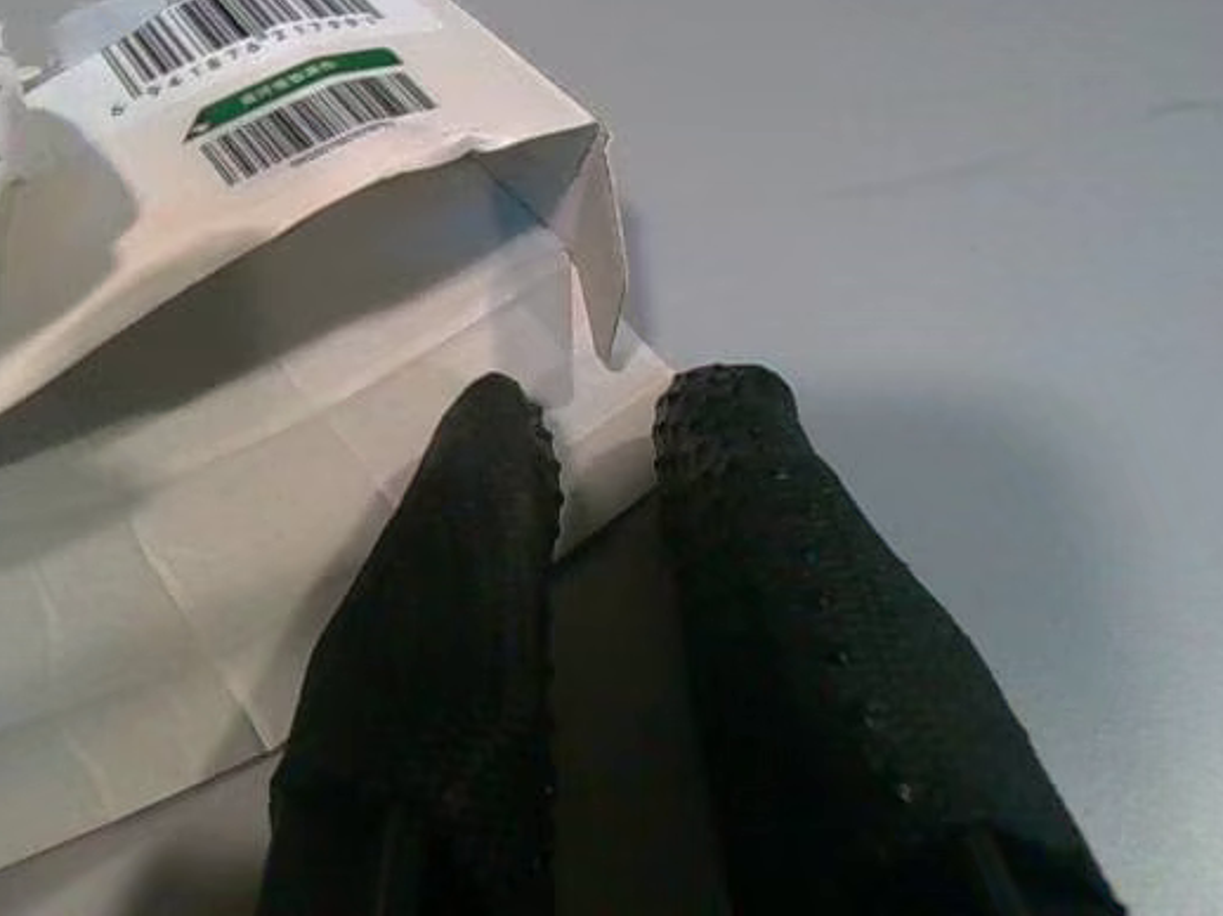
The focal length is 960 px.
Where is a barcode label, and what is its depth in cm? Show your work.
Pixel: (310, 123)
Edge pixels: (211, 162), (416, 83)
Size in pixels = √((416 - 211)² + (162 - 83)²) = 220 px
Actual size ≈ 2.6 cm
Depth = focal length · actual size / size in pixels = 960 · 2.6 / 220 = 11.3 cm
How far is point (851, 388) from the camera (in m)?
0.11
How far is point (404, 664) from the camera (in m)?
0.06
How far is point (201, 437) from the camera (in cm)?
10.8
